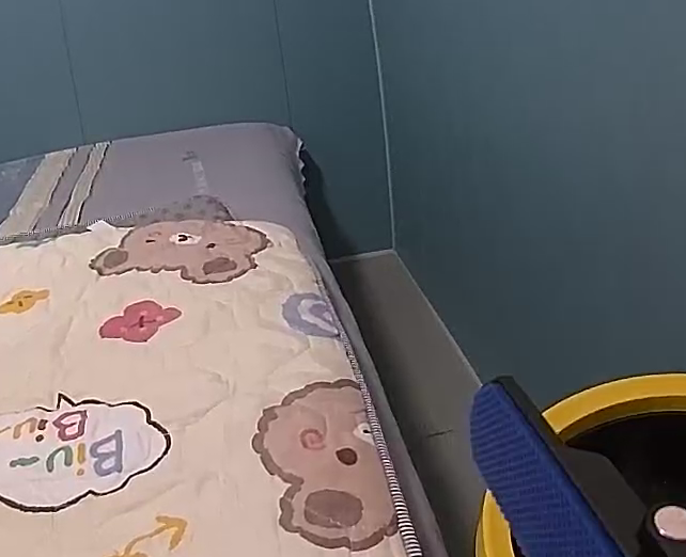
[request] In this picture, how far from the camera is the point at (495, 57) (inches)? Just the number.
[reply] 40.8
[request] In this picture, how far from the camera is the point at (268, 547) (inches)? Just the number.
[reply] 15.2
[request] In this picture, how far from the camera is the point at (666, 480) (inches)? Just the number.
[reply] 17.7
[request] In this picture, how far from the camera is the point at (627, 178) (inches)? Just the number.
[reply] 28.5
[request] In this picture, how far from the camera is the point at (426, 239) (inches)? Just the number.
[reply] 66.6
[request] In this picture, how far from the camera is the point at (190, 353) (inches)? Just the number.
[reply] 24.0
